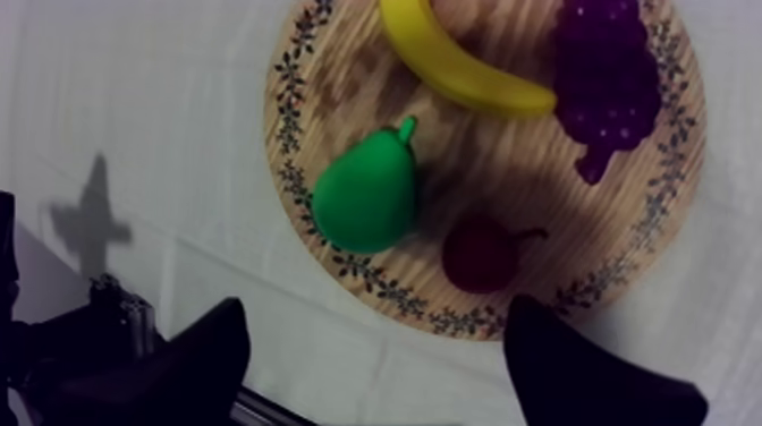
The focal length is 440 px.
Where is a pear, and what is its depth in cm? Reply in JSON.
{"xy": [363, 198], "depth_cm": 26.9}
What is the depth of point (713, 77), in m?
0.224
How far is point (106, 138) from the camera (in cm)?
41.5
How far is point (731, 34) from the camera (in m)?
0.214
